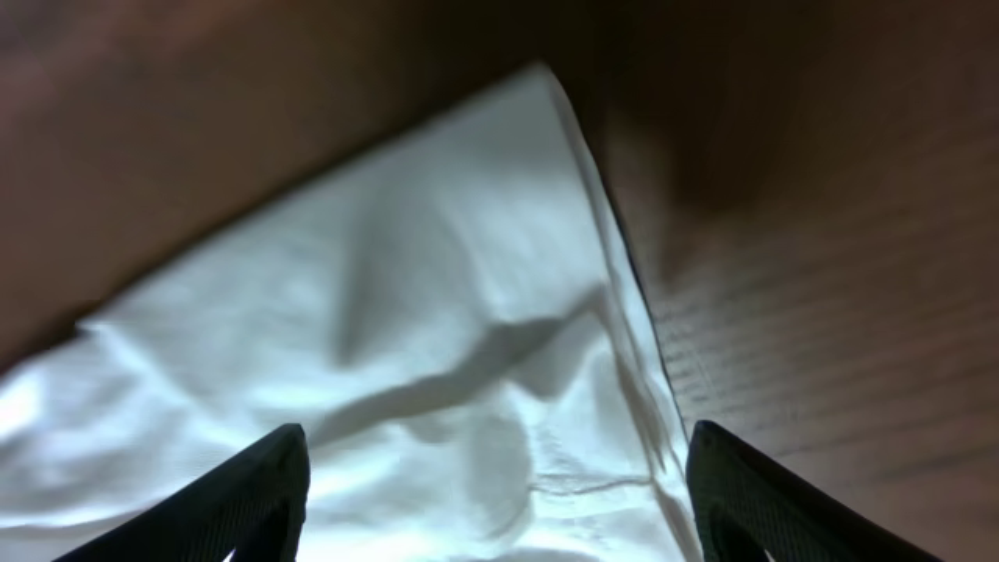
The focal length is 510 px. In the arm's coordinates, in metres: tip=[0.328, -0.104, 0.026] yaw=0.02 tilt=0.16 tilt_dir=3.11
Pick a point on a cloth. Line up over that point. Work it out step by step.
Cloth: at (411, 314)
Spot straight below the gripper: (518, 357)
Offset right in the picture ~ -0.028 m
Offset up in the picture ~ 0.010 m
Picture right, in the arm's axes = (cos(yaw), sin(yaw)) = (cos(0.02), sin(0.02)) = (1.000, 0.020)
Picture up, in the arm's axes = (-sin(yaw), cos(yaw)) = (-0.020, 1.000)
Move = offset right * picture right + offset up * picture up = -0.028 * (1.000, 0.020) + 0.010 * (-0.020, 1.000) = (-0.028, 0.009) m
Goal = tip + move = (0.328, -0.104) + (-0.028, 0.009) = (0.300, -0.095) m
Distance to move = sqrt((-0.028)**2 + 0.009**2) = 0.029 m
Lined up before the move (within 0.02 m)? 0.029 >= 0.02, so no
